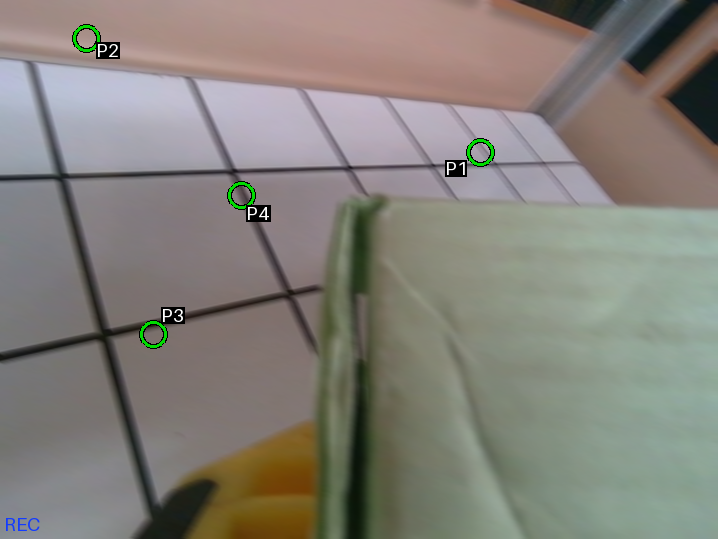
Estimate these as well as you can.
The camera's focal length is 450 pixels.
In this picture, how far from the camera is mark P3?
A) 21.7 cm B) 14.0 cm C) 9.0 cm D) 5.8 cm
A

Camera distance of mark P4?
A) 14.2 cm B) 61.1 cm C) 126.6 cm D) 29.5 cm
D

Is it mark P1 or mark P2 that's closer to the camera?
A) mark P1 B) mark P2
B

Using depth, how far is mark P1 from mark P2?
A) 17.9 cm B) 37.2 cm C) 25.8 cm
B

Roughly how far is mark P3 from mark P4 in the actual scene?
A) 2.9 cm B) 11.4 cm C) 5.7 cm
B

